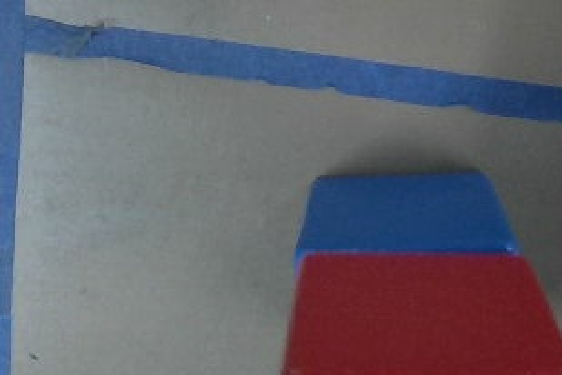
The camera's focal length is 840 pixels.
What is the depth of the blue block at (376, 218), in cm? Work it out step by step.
Real span ~ 4.9 cm
Edges: (303, 225), (502, 207)
Span in pixels = sqrt((502 - 303)**2 + (225 - 207)**2) = 200 px
Distance = focal length * real span / span in pixels = 840 * 4.9 / 200 = 20.6 cm
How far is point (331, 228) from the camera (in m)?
0.20
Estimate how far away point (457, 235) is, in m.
0.19
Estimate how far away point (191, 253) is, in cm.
23.8
